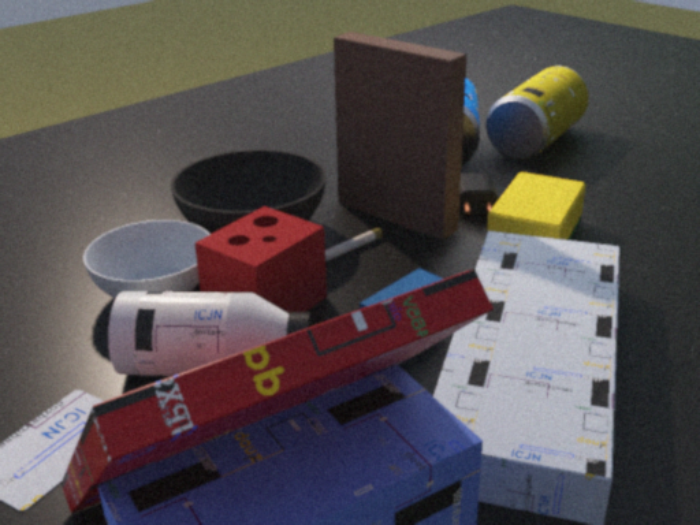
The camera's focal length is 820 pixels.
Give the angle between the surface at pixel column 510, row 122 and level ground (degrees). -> Roughly 90 degrees
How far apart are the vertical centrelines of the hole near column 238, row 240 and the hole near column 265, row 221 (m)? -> Roughly 0.032 meters
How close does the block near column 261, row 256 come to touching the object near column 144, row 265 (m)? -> Roughly 0.004 meters
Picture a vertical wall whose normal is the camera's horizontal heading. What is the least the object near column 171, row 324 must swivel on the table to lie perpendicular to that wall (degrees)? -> Roughly 86 degrees
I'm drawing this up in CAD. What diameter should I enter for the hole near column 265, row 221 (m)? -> Roughly 0.019 meters
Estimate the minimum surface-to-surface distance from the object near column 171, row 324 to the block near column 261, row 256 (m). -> Roughly 0.004 meters
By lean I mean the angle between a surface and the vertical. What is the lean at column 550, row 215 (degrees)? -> Roughly 89 degrees
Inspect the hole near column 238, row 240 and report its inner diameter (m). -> Roughly 0.016 meters
